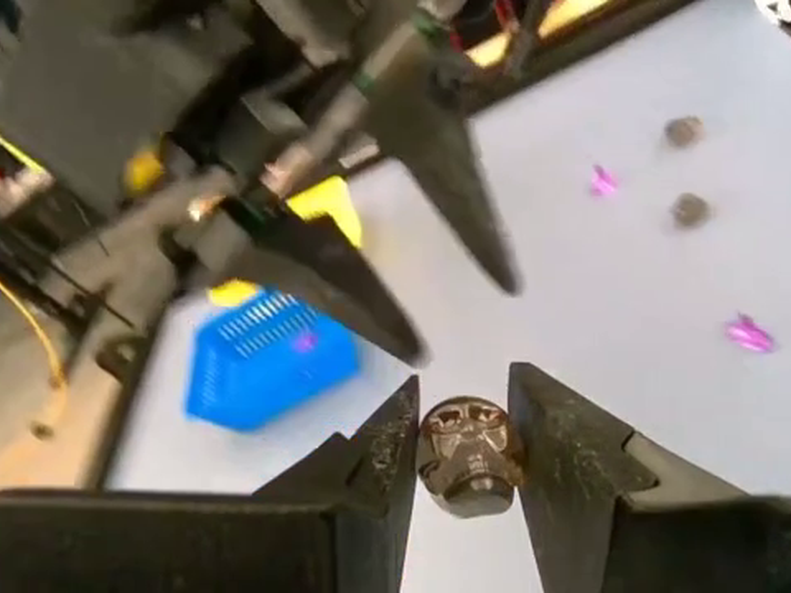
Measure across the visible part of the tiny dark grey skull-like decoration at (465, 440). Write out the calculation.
Actual size ≈ 1.9 cm
Edge pixels: (460, 398), (475, 515)
Size in pixels = √((475 − 460)² + (515 − 398)²) = 118 px
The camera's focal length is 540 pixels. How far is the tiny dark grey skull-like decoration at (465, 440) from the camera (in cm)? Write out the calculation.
Distance from the camera = focal length × actual size / size in pixels = 540 × 1.9 / 118 = 8.7 cm
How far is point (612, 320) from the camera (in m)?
0.363
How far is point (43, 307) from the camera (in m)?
2.703
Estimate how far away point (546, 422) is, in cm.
8.3
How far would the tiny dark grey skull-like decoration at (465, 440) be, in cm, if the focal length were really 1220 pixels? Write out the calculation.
Distance from the camera = focal length × actual size / size in pixels = 1220 × 1.9 / 118 = 19.6 cm
